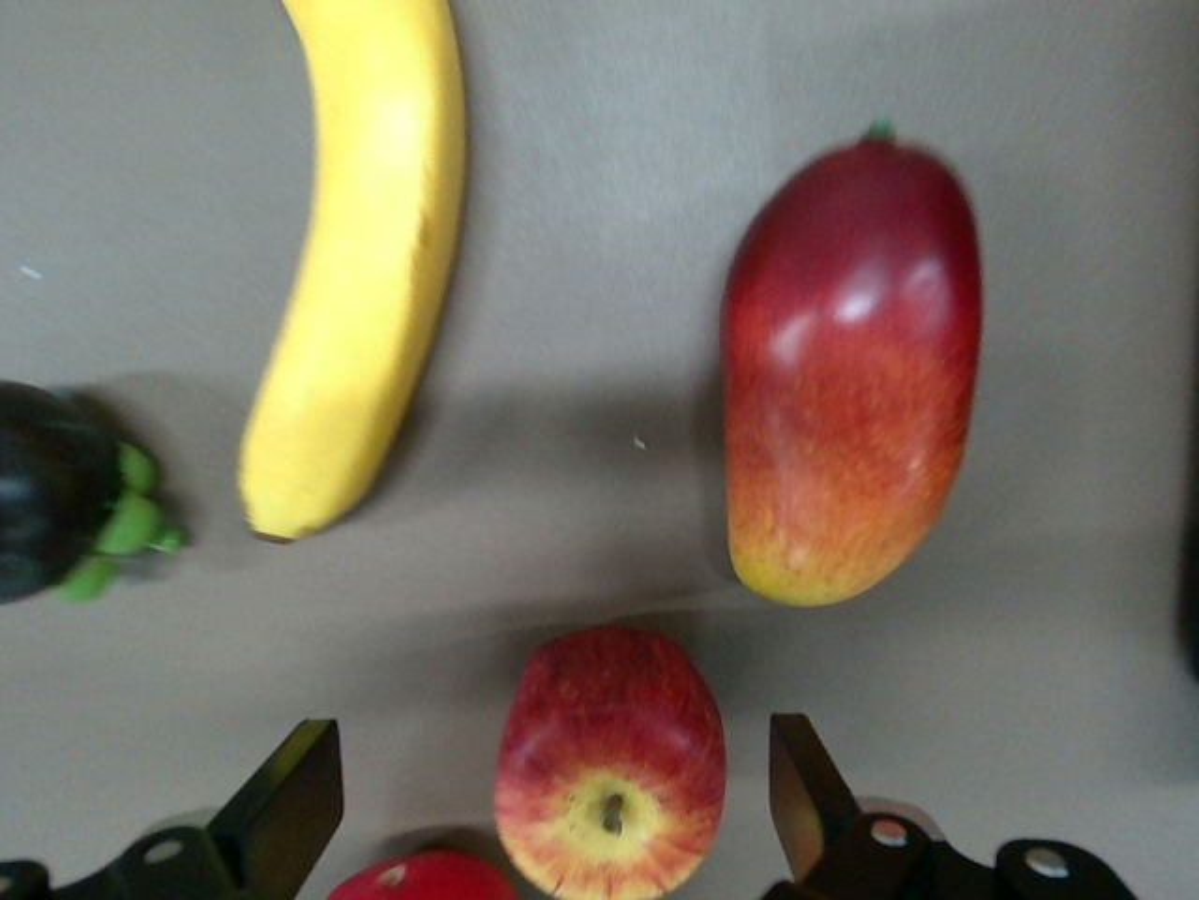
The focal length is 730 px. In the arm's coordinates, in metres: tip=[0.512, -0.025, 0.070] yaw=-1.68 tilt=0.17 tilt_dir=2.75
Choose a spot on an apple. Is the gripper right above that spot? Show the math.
Apple: at (609, 788)
Where the gripper would land: (584, 589)
Error right in the image ≈ 0.010 m
Error up in the image ≈ -0.028 m
Image right, in the arm's axes = (cos(yaw), sin(yaw)) = (cos(-1.68), sin(-1.68)) = (-0.109, -0.994)
Image up, in the arm's axes = (-sin(yaw), cos(yaw)) = (0.994, -0.109)
Move = error right × image right + error up × image up = 0.010 × (-0.109, -0.994) + (-0.028) × (0.994, -0.109) = (-0.029, -0.007) m
New position = tip + move = (0.512, -0.025) + (-0.029, -0.007) = (0.483, -0.032) m
Length of the move = √((-0.029)² + (-0.007)²) = 0.030 m
Lined up (within 0.02 m)? 0.030 ≥ 0.02, so no
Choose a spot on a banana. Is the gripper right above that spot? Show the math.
Banana: at (366, 263)
Where the gripper would land: (584, 589)
Error right in the image ≈ -0.049 m
Error up in the image ≈ 0.104 m
Image right, in the arm's axes = (cos(yaw), sin(yaw)) = (cos(-1.68), sin(-1.68)) = (-0.109, -0.994)
Image up, in the arm's axes = (-sin(yaw), cos(yaw)) = (0.994, -0.109)
Move = error right × image right + error up × image up = -0.049 × (-0.109, -0.994) + 0.104 × (0.994, -0.109) = (0.109, 0.037) m
New position = tip + move = (0.512, -0.025) + (0.109, 0.037) = (0.621, 0.012) m
Length of the move = √(0.109² + 0.037²) = 0.115 m
Lined up (within 0.02 m)? 0.115 ≥ 0.02, so no
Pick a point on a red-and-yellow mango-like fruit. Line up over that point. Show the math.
Red-and-yellow mango-like fruit: at (853, 375)
Where the gripper would land: (584, 589)
Error right in the image ≈ 0.066 m
Error up in the image ≈ 0.078 m
Image right, in the arm's axes = (cos(yaw), sin(yaw)) = (cos(-1.68), sin(-1.68)) = (-0.109, -0.994)
Image up, in the arm's axes = (-sin(yaw), cos(yaw)) = (0.994, -0.109)
Move = error right × image right + error up × image up = 0.066 × (-0.109, -0.994) + 0.078 × (0.994, -0.109) = (0.070, -0.074) m
New position = tip + move = (0.512, -0.025) + (0.070, -0.074) = (0.582, -0.099) m
Length of the move = √(0.070² + (-0.074)²) = 0.102 m
Lined up to begin with (within 0.02 m)? 0.102 ≥ 0.02, so no
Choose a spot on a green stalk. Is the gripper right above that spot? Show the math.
Green stalk: at (132, 527)
Where the gripper would land: (584, 589)
Error right in the image ≈ -0.132 m
Error up in the image ≈ 0.031 m
Image right, in the arm's axes = (cos(yaw), sin(yaw)) = (cos(-1.68), sin(-1.68)) = (-0.109, -0.994)
Image up, in the arm's axes = (-sin(yaw), cos(yaw)) = (0.994, -0.109)
Move = error right × image right + error up × image up = -0.132 × (-0.109, -0.994) + 0.031 × (0.994, -0.109) = (0.045, 0.128) m
New position = tip + move = (0.512, -0.025) + (0.045, 0.128) = (0.557, 0.103) m
Length of the move = √(0.045² + 0.128²) = 0.136 m
Lined up (within 0.02 m)? 0.136 ≥ 0.02, so no
